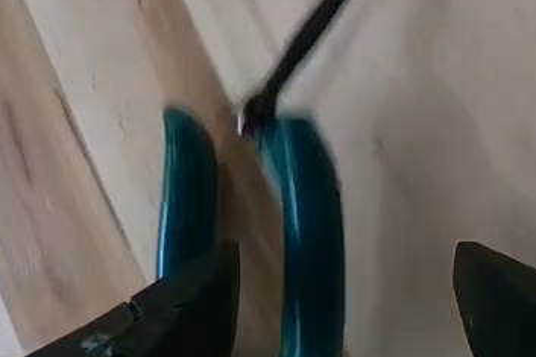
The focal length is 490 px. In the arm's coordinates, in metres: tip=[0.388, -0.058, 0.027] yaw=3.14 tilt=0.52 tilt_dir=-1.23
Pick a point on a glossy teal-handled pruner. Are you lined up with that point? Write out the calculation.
Glossy teal-handled pruner: pixel (301, 236)
Spot straight below the gripper: (360, 271)
Offset right in the image ~ -0.012 m
Offset up in the image ~ 0.009 m
Image right, in the arm's axes = (cos(yaw), sin(yaw)) = (cos(3.14), sin(3.14)) = (-1.000, 0.002)
Image up, in the arm's axes = (-sin(yaw), cos(yaw)) = (-0.002, -1.000)
Move = offset right * image right + offset up * image up = -0.012 * (-1.000, 0.002) + 0.009 * (-0.002, -1.000) = (0.012, -0.009) m
Target = tip + move = (0.388, -0.058) + (0.012, -0.009) = (0.400, -0.067) m
Length of the move = sqrt(0.012**2 + (-0.009)**2) = 0.015 m
Lined up (within 0.02 m)? 0.015 < 0.02, so yes
